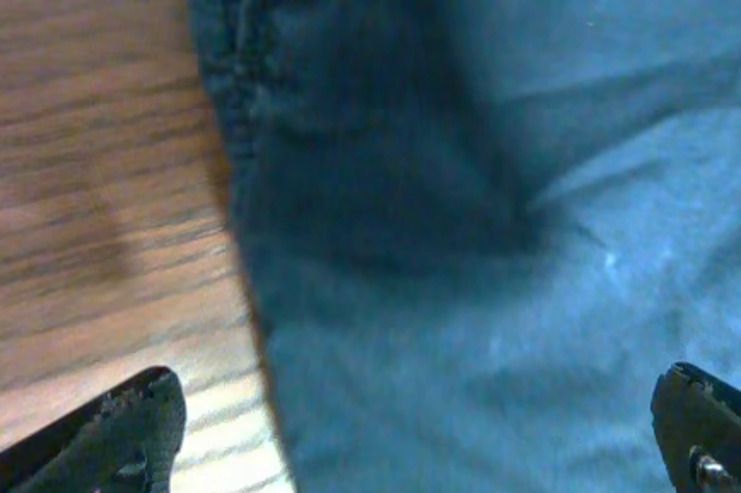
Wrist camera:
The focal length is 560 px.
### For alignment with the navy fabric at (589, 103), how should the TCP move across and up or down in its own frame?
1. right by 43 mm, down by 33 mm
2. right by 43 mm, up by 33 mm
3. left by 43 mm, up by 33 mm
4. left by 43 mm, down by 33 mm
2. right by 43 mm, up by 33 mm

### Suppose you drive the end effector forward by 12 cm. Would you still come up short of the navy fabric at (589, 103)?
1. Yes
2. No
2. No

